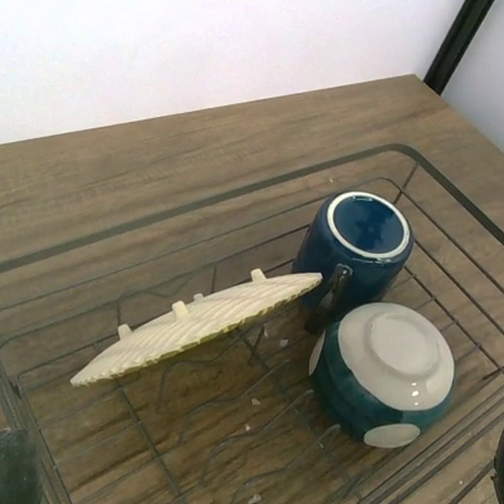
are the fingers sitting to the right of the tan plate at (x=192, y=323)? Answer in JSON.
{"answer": true}
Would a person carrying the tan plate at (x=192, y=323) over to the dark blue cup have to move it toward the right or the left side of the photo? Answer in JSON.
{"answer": "right"}
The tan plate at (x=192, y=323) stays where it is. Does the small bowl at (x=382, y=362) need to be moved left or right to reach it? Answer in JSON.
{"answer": "left"}
